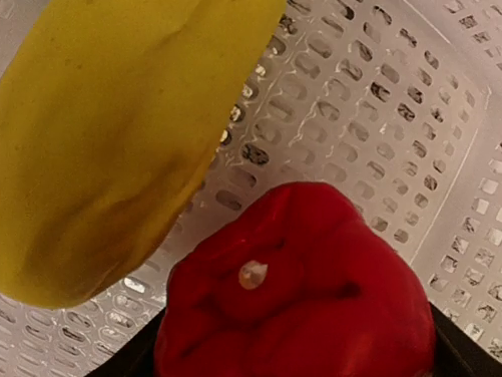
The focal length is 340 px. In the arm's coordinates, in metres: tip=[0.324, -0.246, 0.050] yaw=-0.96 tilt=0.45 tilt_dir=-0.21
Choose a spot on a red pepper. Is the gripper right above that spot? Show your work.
Red pepper: at (300, 301)
Spot straight below the gripper: (266, 267)
Offset right in the picture ≈ -0.006 m (measured in the arm's xy plane; from this camera angle, the point appears right of the landing spot)
Offset up in the picture ≈ 0.023 m (measured in the arm's xy plane; from this camera angle, the point appears below the landing spot)
Picture right, in the arm's axes = (cos(yaw), sin(yaw)) = (cos(-0.96), sin(-0.96)) = (0.574, -0.819)
Picture up, in the arm's axes = (-sin(yaw), cos(yaw)) = (0.819, 0.574)
Move = offset right * picture right + offset up * picture up = -0.006 * (0.574, -0.819) + 0.023 * (0.819, 0.574) = (0.015, 0.018) m
Goal = tip + move = (0.324, -0.246) + (0.015, 0.018) = (0.339, -0.228) m
Distance to move = sqrt(0.015^2 + 0.018^2) = 0.023 m
Lined up (within 0.02 m)? 0.023 >= 0.02, so no
